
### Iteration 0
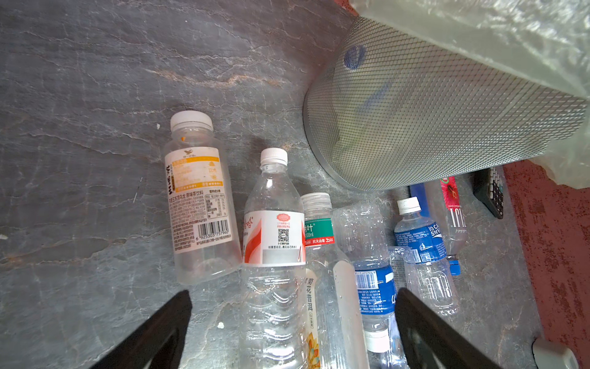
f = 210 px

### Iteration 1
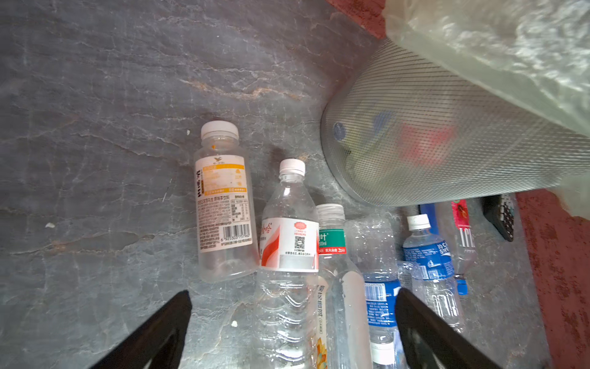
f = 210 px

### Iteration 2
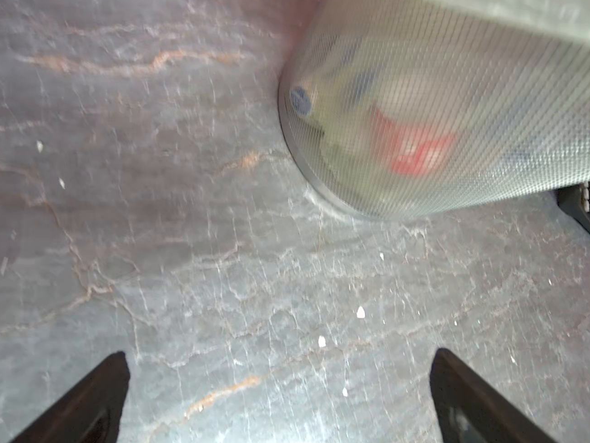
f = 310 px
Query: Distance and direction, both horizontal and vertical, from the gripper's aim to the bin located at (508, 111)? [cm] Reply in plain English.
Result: Getting the TCP in line with the bin located at (508, 111) takes 11.6 centimetres to the right and 5.3 centimetres up.
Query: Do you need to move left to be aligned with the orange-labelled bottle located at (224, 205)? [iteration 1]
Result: yes
